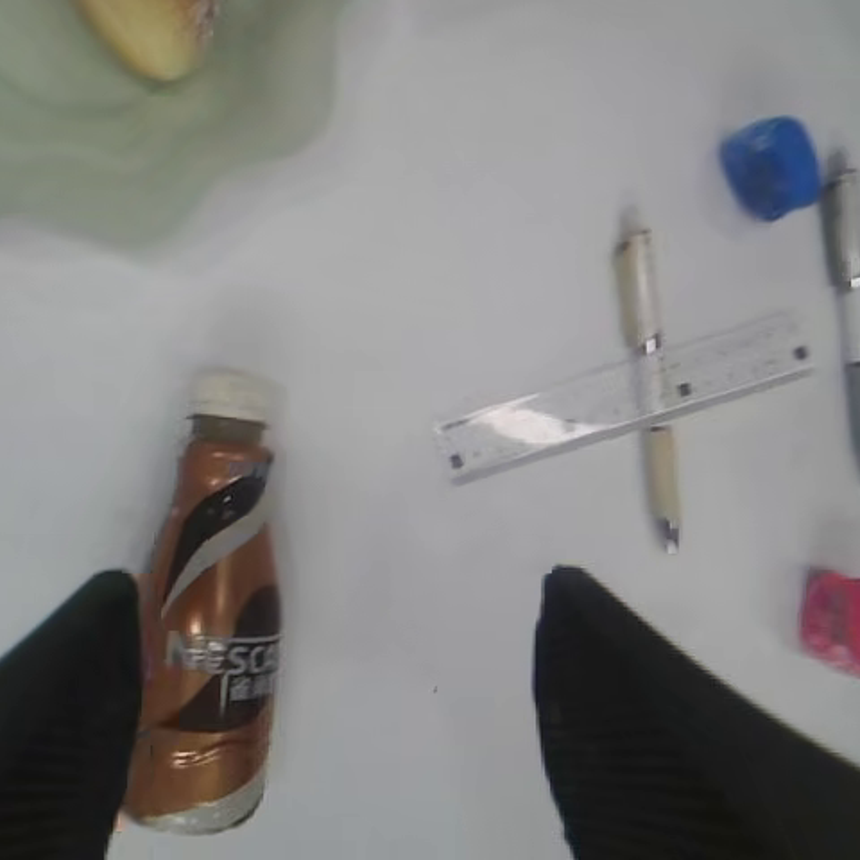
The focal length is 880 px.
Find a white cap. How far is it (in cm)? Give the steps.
Pixel: (237, 395)
Edges: (195, 390), (271, 399)
Apparent span = √((271 - 195)² + (399 - 390)²) = 77 px
Physical span ≈ 2.9 cm
Distance = focal length · physical span / apparent span = 880 · 2.9 / 77 = 33.1 cm
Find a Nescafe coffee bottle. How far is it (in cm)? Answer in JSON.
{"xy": [212, 627], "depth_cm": 30.9}
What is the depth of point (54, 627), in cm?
10.0
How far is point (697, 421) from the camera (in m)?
0.385
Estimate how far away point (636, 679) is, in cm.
8.9
